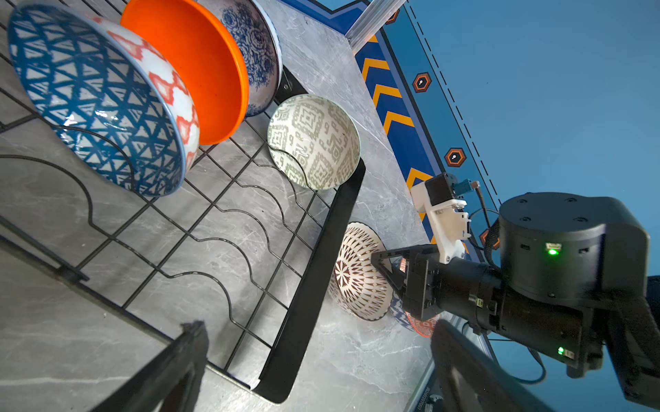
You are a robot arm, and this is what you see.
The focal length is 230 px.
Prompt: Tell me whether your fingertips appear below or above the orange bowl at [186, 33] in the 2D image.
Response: below

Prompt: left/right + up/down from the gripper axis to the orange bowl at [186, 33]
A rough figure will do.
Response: 110 millimetres left, 119 millimetres up

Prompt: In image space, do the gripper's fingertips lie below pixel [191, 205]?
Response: yes

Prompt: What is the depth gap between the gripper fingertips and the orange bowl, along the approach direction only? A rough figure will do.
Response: 173 millimetres

